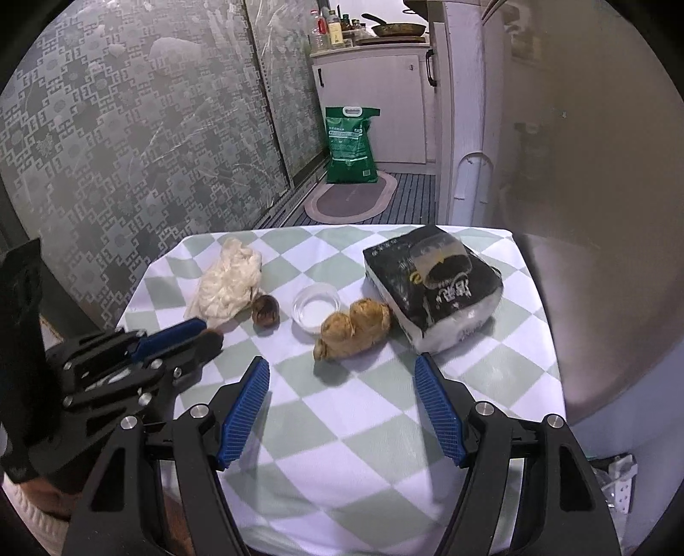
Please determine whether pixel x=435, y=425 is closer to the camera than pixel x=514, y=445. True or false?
False.
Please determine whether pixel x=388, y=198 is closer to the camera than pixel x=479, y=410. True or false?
False.
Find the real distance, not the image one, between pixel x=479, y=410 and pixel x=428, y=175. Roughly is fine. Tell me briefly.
Close to 143 centimetres.
